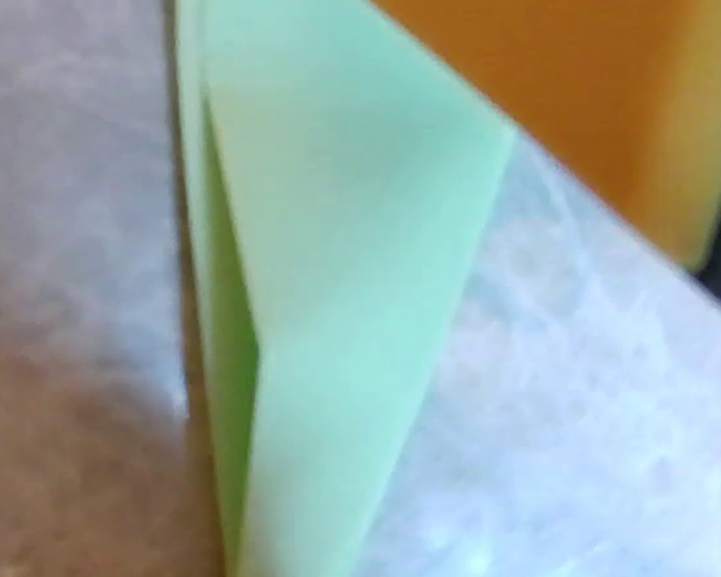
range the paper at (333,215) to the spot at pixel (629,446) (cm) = 7
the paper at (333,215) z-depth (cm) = 8
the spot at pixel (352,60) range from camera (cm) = 8
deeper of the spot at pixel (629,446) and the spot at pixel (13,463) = spot at pixel (629,446)
